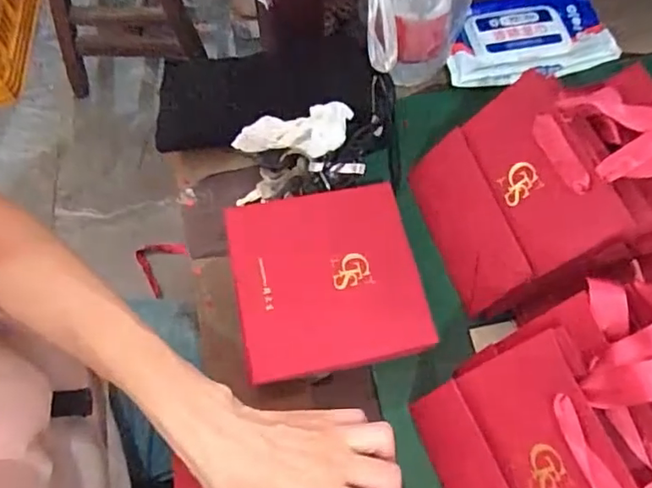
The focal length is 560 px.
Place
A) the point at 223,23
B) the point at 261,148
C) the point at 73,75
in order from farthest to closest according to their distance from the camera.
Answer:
the point at 223,23, the point at 73,75, the point at 261,148

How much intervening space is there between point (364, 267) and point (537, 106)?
172 mm

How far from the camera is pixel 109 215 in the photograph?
40.09 inches

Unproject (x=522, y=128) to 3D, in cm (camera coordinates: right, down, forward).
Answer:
(14.4, -8.5, 41.0)

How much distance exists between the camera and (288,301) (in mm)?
421

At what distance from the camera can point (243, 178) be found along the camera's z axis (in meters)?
0.51

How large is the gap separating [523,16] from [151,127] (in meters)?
0.76

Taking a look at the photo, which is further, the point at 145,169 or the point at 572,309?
the point at 145,169

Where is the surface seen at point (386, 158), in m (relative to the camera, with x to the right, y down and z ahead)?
(0.052, -0.074, 0.483)

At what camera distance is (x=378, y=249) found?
0.44 m

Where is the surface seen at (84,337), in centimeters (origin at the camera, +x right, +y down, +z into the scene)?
(-15.5, 6.0, 35.8)

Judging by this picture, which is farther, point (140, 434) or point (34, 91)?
point (34, 91)

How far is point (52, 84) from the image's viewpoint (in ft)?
3.80

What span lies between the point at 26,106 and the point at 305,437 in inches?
40.81

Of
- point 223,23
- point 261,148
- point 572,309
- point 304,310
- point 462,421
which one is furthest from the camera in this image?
point 223,23

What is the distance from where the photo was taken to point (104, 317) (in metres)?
0.36

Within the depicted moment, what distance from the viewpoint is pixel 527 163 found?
410 mm

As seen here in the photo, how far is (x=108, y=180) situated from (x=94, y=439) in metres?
0.72

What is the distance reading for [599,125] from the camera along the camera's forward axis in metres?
0.40

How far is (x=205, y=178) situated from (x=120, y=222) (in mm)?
567

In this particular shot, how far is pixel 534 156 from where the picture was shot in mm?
405

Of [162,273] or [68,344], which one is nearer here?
[68,344]

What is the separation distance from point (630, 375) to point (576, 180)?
14.3 centimetres
